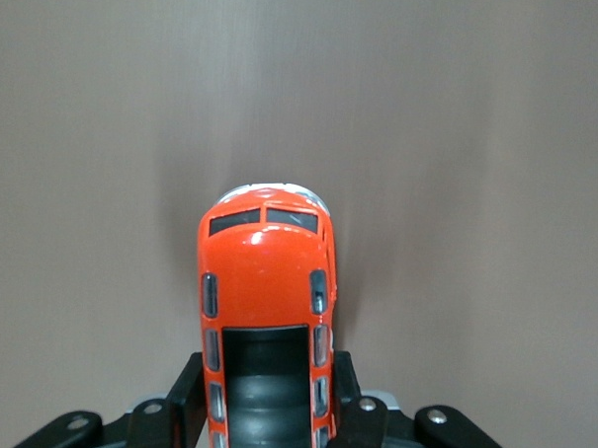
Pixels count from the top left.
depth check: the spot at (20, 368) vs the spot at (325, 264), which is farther the spot at (20, 368)
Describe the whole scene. A shiny orange toy vehicle with dark windows and a dark rectangular opening in its roof sits between the two black jaws of a gripper. The jaws have silver screws and come in from the bottom of the view. Behind them is a plain, greyish-brown surface with soft shadows.
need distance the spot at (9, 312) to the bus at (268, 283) 12.6 centimetres
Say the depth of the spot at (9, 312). 16.3 centimetres
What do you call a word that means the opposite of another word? It is called an antonym.
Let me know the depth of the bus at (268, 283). 11.9 centimetres
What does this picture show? It shows an orange toy vehicle held between the black jaws of a gripper, above a plain greyish surface.
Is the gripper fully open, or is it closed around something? It is closed around something.
